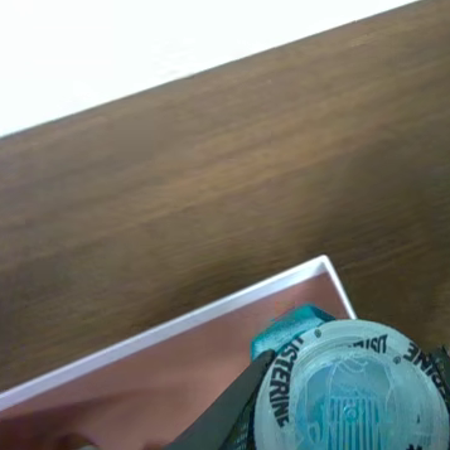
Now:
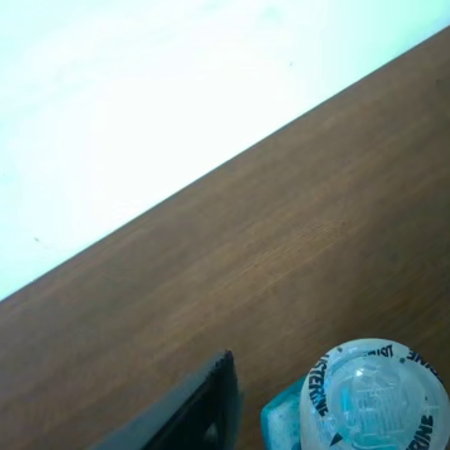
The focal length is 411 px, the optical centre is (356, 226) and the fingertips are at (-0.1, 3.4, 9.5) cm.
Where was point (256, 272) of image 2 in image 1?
[254, 164]
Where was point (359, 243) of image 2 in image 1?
[356, 159]
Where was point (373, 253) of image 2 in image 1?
[367, 171]
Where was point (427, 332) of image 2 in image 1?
[399, 248]
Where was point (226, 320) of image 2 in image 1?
[217, 200]
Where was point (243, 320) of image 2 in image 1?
[234, 203]
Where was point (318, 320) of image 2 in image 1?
[302, 217]
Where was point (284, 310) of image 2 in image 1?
[274, 202]
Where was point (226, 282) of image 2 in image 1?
[225, 167]
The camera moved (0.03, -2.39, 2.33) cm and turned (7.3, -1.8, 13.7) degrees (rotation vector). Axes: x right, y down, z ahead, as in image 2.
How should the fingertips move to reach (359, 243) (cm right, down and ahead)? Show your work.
Same point in image 1: (356, 159)
Lens distortion: small
With the camera's turn undone = (356, 159) rotated by (-7.3, 1.8, -13.7) degrees = (359, 212)
Shift in y = 212 - 243 = -31 px
Pixels from centre = 212 - 226 = -14 px
Depth = (focal length * move down - pixels from centre * move ahead) / shift = (411 * (-2.39) - (-14) * 2.33) / (-31) = (-982.29 - (-32.62)) / (-31) = -949.67 / (-31) = 30.6 cm
Right of the camera = (x - centre x) * depth / focal length = (359 - 356) * 30.6 / 411 = 0.2 cm
Down from the camera = (y - centre y) * depth / focal length = (243 - 226) * 30.6 / 411 = 1.3 cm
From the fingertips = (right, down, depth) - fingertips = (0.2, 1.3, 30.6) - (-0.1, 3.4, 9.5) = (0.3, -2.1, 21.1) cm
Would the fingertips close on that exact spot? no
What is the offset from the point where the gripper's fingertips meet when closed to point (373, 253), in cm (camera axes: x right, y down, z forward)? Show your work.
Same point in image 1: (367, 171)
Lens distortion: small
With the camera's turn undone = (367, 171) rotated by (-7.3, 1.8, -13.7) degrees = (373, 221)
Shift in y = 221 - 253 = -32 px
Pixels from centre = 221 - 226 = -5 px
Depth = (focal length * move down - pixels from centre * move ahead) / shift = (411 * (-2.39) - (-5) * 2.33) / (-32) = (-982.29 - (-11.65)) / (-32) = -970.64 / (-32) = 30.3 cm
Right of the camera = (x - centre x) * depth / focal length = (373 - 356) * 30.3 / 411 = 1.3 cm
Down from the camera = (y - centre y) * depth / focal length = (253 - 226) * 30.3 / 411 = 2.0 cm
From the fingertips = (right, down, depth) - fingertips = (1.3, 2.0, 30.3) - (-0.1, 3.4, 9.5) = (1.4, -1.4, 20.8) cm
Would the fingertips close on that exact spot? no
